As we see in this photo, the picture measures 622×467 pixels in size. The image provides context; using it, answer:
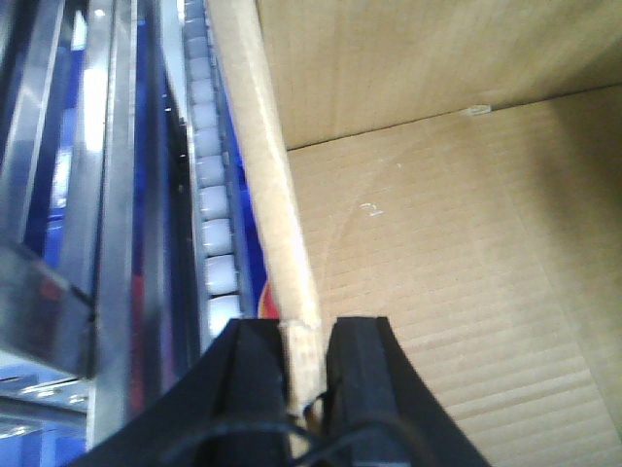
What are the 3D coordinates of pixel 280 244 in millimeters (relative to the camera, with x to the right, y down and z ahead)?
(-4, 7, 102)

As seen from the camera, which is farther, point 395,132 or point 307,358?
point 395,132

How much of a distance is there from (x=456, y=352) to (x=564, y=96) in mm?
202

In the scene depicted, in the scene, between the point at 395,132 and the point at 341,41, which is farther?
the point at 395,132

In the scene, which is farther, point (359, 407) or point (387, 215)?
point (387, 215)

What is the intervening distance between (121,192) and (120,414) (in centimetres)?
17.4

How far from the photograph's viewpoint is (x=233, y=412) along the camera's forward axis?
79mm

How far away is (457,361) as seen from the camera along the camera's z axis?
0.904 ft

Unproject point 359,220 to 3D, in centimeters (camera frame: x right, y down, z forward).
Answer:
(3.9, 0.5, 30.9)

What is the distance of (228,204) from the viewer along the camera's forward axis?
436 mm

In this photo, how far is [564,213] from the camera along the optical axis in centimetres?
31.2

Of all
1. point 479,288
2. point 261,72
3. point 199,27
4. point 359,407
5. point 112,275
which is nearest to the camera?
point 359,407

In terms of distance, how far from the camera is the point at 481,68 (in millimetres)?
300

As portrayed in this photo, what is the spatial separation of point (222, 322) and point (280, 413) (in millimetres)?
311

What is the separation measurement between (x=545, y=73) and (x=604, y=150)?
0.072 meters

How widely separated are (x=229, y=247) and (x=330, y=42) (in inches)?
8.61

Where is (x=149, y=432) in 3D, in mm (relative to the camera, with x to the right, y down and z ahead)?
(-22, 32, 71)

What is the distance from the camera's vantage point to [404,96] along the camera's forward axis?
0.300m

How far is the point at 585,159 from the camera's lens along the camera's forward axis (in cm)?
32.8

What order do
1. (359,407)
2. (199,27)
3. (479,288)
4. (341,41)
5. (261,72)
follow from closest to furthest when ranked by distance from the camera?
(359,407)
(261,72)
(341,41)
(479,288)
(199,27)

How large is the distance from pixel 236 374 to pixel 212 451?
0.060ft

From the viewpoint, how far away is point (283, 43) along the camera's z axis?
0.762 feet

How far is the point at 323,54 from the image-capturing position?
0.821ft
